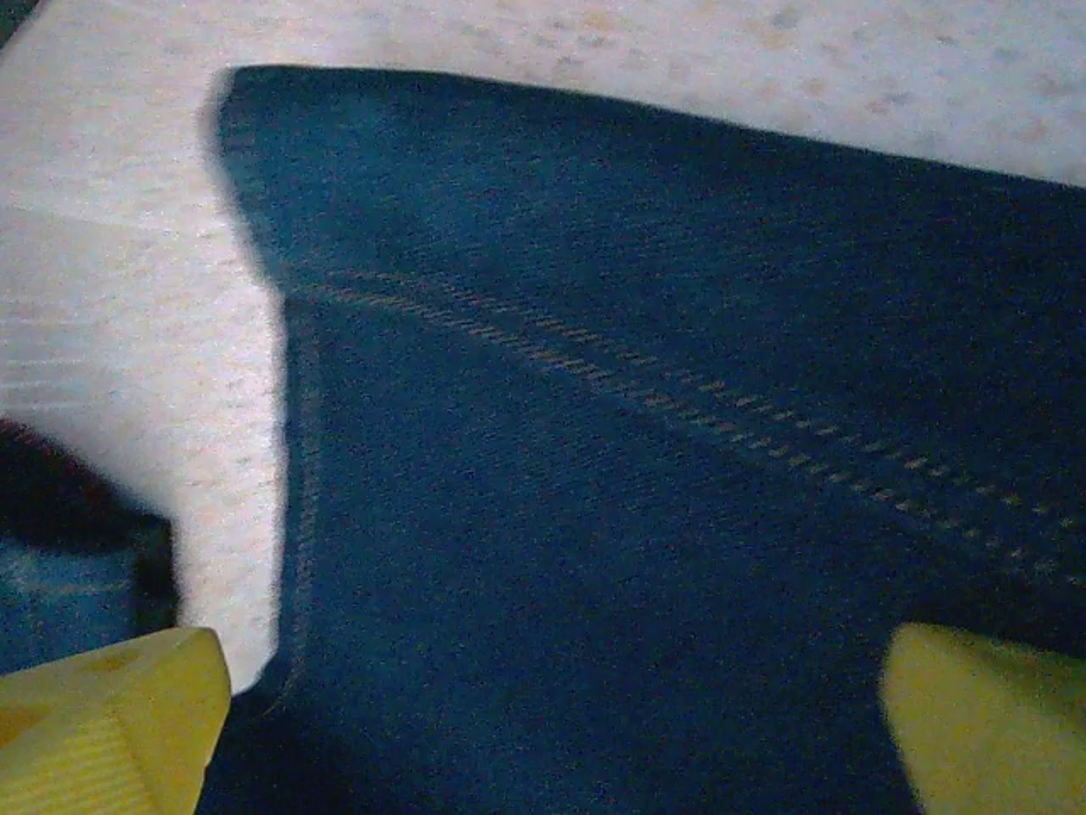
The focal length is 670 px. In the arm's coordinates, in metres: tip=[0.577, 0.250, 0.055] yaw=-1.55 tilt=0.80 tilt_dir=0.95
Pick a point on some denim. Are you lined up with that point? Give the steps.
Denim: pixel (645, 510)
Spot straight below the gripper: (660, 610)
Error right in the image ≈ -0.003 m
Error up in the image ≈ 0.017 m
Image right, in the arm's axes = (cos(yaw), sin(yaw)) = (cos(-1.55), sin(-1.55)) = (0.021, -1.000)
Image up, in the arm's axes = (-sin(yaw), cos(yaw)) = (1.000, 0.021)
Move = error right × image right + error up × image up = -0.003 × (0.021, -1.000) + 0.017 × (1.000, 0.021) = (0.017, 0.003) m
Target = tip + move = (0.577, 0.250) + (0.017, 0.003) = (0.594, 0.253) m
Length of the move = √(0.017² + 0.003²) = 0.017 m
Lined up (within 0.02 m)? 0.017 < 0.02, so yes
